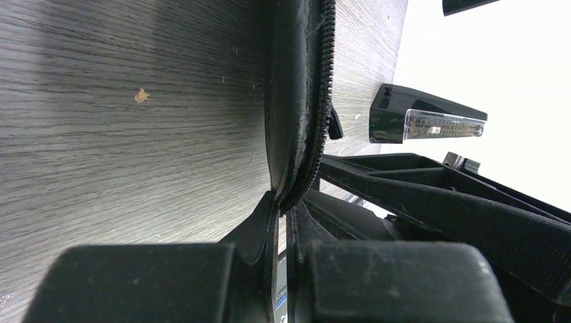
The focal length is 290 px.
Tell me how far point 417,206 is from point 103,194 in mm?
140

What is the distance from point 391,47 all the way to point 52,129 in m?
0.650

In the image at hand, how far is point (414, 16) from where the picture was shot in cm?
70.6

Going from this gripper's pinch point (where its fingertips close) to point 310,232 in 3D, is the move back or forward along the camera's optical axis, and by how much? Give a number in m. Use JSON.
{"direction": "back", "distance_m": 0.060}

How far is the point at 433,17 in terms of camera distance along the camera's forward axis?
68.7cm

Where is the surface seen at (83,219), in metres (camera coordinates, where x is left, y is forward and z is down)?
(0.089, 0.126, 0.025)

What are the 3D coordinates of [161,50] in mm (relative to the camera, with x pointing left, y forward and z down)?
(62, 143, -55)

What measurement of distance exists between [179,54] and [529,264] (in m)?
0.174

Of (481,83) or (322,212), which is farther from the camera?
(481,83)

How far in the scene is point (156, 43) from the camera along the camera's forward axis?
0.140m

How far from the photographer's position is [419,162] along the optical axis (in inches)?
6.78

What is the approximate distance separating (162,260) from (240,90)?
0.602ft

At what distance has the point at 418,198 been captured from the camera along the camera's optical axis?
0.122m

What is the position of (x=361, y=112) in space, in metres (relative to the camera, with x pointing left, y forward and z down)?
(-0.135, 0.516, -0.088)

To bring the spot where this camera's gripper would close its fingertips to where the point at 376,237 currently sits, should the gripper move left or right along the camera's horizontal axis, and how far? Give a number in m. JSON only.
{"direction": "right", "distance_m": 0.046}

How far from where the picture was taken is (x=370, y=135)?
60.0cm

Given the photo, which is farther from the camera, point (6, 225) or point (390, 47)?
point (390, 47)

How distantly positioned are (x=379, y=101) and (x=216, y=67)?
0.460m

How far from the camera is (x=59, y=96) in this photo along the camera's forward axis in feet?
0.358

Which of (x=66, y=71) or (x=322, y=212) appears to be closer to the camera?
(x=66, y=71)

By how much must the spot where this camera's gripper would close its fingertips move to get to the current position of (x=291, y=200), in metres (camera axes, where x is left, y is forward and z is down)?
(-0.006, -0.037, -0.004)

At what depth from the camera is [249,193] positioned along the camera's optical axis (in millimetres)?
241

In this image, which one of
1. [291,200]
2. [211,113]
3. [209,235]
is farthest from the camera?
[209,235]

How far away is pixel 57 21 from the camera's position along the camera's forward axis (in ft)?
0.341

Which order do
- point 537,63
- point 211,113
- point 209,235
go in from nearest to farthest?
point 211,113 → point 209,235 → point 537,63

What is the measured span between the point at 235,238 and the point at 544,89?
782mm

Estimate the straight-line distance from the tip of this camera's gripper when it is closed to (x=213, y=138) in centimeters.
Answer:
6.9
